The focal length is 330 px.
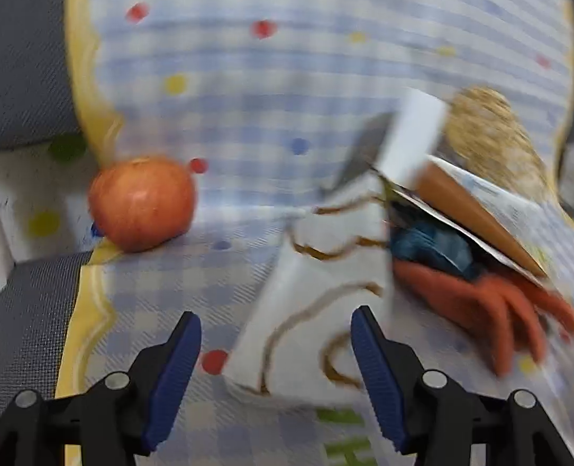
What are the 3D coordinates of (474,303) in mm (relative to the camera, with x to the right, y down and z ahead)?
(100, 37, 150)

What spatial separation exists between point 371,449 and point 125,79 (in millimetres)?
254

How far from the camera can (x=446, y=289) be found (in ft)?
0.525

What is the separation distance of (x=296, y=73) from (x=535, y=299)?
21.2cm

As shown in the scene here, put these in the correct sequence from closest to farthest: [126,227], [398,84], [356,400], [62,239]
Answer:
[356,400] → [126,227] → [398,84] → [62,239]

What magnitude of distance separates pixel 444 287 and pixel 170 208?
176mm

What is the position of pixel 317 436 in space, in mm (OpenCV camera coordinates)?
(15, 96, 132)

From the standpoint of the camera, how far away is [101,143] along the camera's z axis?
206mm

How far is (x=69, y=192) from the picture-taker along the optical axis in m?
0.343

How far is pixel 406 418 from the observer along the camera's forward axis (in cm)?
6.5

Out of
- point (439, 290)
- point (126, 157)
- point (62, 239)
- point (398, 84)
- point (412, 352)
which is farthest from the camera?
point (62, 239)

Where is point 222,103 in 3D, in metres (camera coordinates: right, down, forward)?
(-0.045, -0.091, 0.213)

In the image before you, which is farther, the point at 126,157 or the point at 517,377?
the point at 126,157

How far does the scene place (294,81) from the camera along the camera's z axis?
21.2 centimetres

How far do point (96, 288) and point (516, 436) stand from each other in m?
0.225

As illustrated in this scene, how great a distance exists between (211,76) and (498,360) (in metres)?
0.247

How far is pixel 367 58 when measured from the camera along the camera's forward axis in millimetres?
217

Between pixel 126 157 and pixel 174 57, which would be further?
pixel 126 157

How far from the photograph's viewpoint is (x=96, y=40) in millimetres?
152

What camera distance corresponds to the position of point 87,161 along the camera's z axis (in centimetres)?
33.3

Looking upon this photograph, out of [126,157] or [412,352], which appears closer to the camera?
[412,352]

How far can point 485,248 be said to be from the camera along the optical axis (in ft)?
0.504

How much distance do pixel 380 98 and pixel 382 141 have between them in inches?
1.64
